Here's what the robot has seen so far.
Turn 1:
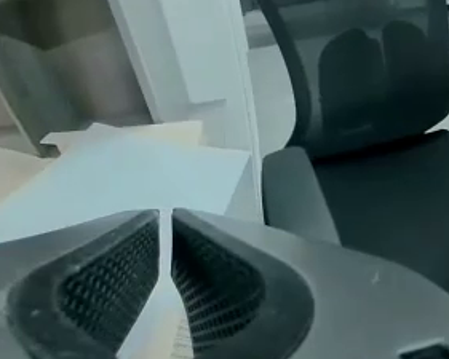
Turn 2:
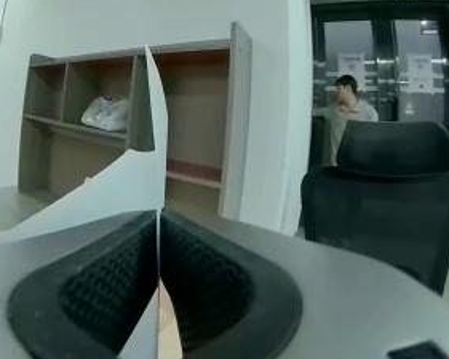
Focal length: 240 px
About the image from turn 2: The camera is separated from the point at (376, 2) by 243.2 cm.
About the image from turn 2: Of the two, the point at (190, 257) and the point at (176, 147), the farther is the point at (176, 147).
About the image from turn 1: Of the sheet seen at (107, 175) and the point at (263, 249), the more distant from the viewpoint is the sheet seen at (107, 175).
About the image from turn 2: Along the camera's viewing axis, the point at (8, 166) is 110.7 cm out.
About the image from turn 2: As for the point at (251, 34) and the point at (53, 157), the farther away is the point at (53, 157).
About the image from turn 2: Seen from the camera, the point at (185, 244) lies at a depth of 9.0 cm.
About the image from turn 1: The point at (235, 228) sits 9.9 cm from the camera.
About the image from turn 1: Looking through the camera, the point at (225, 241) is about 9.0 cm away.
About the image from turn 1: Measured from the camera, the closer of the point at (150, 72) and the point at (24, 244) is the point at (24, 244).
